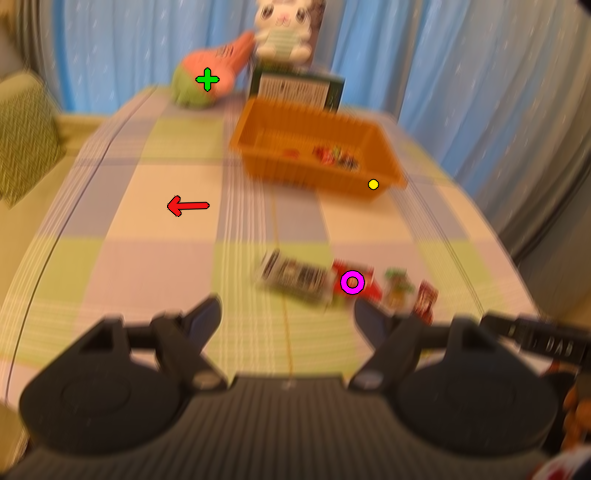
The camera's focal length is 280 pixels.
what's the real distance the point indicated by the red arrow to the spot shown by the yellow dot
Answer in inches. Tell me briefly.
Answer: Close to 11.8 in.
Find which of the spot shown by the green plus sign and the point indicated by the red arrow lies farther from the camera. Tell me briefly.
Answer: It would be the spot shown by the green plus sign.
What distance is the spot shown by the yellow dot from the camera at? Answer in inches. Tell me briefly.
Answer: Roughly 16.0 in from the viewpoint.
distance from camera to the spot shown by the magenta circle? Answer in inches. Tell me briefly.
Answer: 11.0 in from the camera.
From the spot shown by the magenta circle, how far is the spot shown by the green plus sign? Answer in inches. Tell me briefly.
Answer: ~20.7 in
